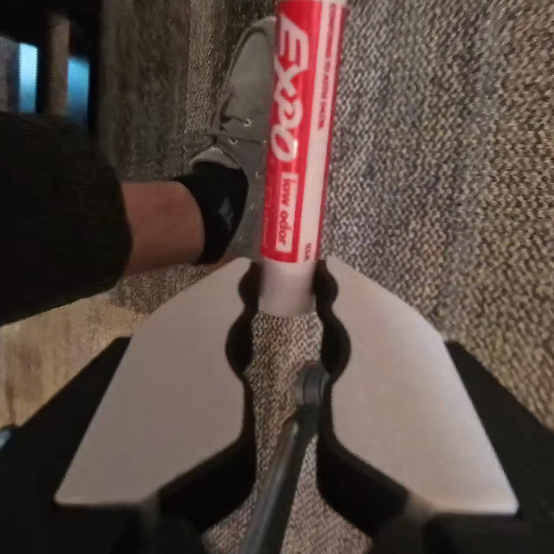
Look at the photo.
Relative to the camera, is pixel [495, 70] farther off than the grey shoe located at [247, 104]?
nope

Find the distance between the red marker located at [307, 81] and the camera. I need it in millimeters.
Roughly 111 mm.

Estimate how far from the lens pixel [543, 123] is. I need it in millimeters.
The camera is 349 mm from pixel [543, 123].

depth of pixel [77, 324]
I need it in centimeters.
It's about 87 cm away.

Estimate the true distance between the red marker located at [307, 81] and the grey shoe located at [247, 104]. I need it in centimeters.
They're about 38 cm apart.

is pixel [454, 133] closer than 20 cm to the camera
nope

